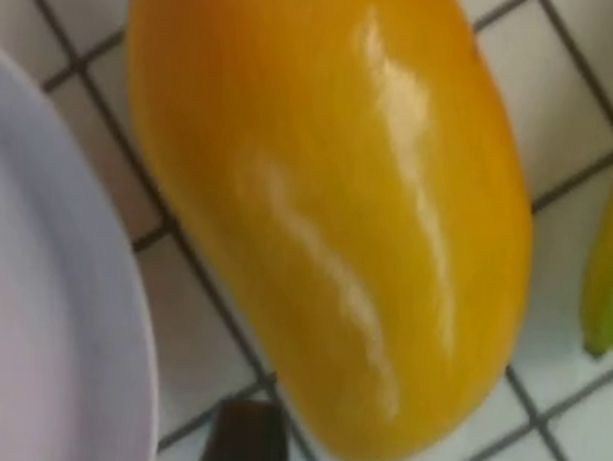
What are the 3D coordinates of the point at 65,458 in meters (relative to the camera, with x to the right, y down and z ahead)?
(-0.052, 0.050, 0.240)

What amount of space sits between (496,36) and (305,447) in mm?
99

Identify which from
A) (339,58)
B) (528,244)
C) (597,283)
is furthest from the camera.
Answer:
(597,283)

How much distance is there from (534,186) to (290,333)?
2.96 inches

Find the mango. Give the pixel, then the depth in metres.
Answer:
(333,125), 0.191 metres

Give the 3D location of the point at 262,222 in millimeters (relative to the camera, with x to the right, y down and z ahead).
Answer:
(-8, -1, 198)

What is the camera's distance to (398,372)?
20.0 centimetres

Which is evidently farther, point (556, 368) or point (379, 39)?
point (556, 368)

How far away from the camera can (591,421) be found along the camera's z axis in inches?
9.90

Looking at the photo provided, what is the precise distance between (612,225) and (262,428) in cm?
14.9

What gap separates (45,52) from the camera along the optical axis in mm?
245

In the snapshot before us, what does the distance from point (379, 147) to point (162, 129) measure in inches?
1.62

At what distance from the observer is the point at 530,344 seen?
25.1 cm

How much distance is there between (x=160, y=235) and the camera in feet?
0.804

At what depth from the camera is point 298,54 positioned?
19.1 cm

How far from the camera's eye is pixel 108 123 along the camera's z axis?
0.802 ft

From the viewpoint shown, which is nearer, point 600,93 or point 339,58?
point 339,58

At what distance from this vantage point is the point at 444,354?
0.200m
